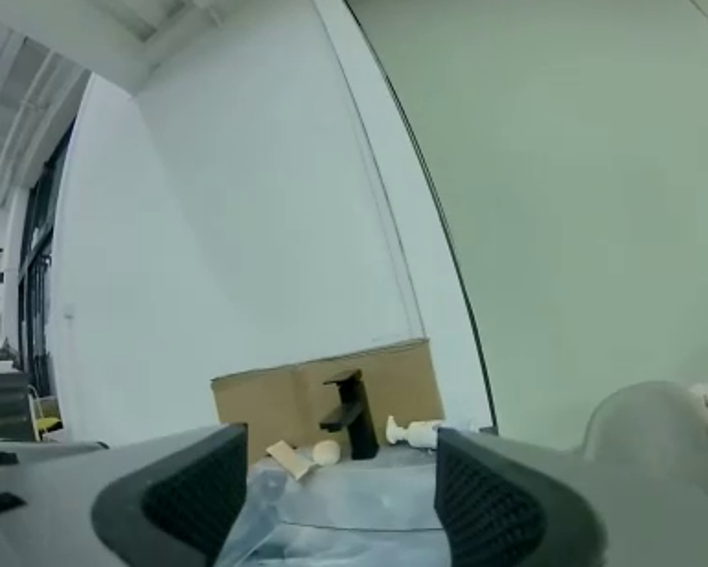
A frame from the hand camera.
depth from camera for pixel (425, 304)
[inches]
21.8 inches
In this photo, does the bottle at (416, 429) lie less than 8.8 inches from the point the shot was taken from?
no
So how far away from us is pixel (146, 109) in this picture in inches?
45.3 inches
